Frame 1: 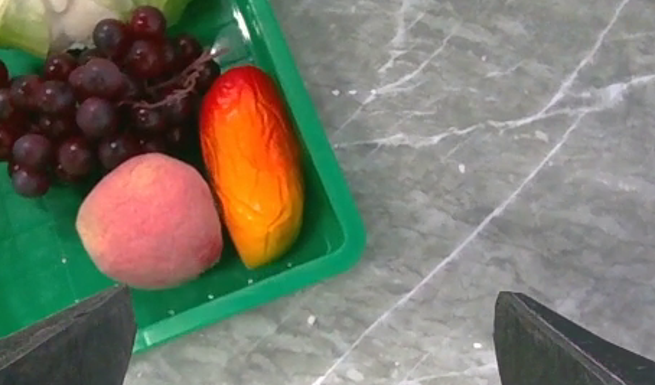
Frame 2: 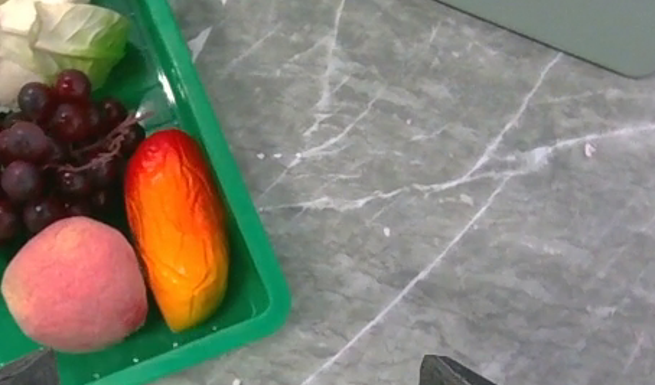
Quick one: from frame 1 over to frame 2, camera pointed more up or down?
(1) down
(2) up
(2) up
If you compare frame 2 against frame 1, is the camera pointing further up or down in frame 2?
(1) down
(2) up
(2) up
